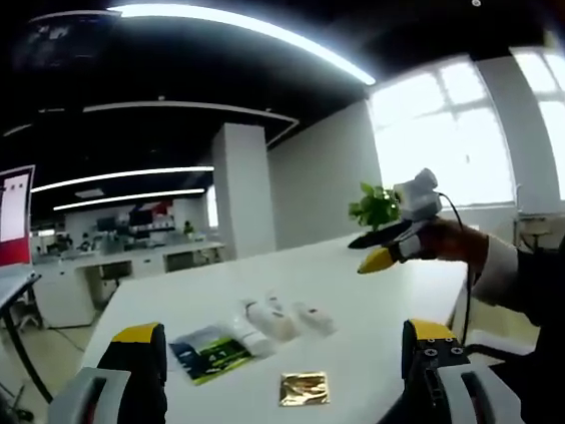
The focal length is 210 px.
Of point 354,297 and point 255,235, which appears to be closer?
point 354,297

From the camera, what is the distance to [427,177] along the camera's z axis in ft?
0.903

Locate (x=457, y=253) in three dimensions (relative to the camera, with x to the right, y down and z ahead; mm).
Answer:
(269, 57, 239)

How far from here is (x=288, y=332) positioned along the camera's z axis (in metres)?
0.352

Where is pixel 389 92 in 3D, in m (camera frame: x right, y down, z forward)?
(1.355, -1.548, 2.154)

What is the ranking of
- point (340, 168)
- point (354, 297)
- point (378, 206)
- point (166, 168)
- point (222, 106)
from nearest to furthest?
point (354, 297) → point (378, 206) → point (222, 106) → point (340, 168) → point (166, 168)

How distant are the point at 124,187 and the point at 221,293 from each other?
5.574 metres

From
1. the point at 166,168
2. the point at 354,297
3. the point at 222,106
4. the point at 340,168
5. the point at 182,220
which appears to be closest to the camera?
the point at 354,297

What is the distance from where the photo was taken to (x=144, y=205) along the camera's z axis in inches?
183.89

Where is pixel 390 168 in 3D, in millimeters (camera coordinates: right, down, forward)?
(1322, -548, 2343)

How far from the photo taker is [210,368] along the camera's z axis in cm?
25.5

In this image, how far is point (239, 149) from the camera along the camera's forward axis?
3.242 meters

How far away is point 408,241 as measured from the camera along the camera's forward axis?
9.87 inches

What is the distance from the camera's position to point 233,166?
10.372ft

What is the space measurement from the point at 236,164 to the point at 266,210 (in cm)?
87.5

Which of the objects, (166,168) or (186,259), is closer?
(186,259)

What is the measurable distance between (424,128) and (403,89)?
57.8cm

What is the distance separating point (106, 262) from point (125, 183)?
357.1 centimetres

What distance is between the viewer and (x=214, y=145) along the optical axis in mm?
3533

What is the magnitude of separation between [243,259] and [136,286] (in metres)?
0.652

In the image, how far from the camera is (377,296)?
1.563 ft

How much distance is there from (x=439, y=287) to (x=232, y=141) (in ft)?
10.764

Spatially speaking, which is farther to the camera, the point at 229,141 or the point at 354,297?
the point at 229,141
